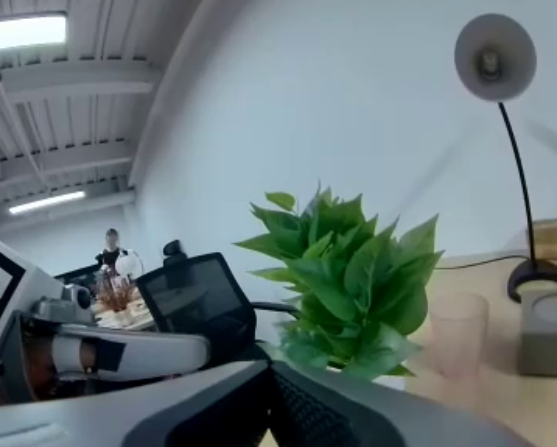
Between pixel 249,77 and pixel 193,58, the nearer to the camera turns out to be pixel 249,77.
Between pixel 420,175 and pixel 193,58, the distance is 174.1 cm.
The Euclidean distance from pixel 487,231 to pixel 315,97 measures 79.7 cm.
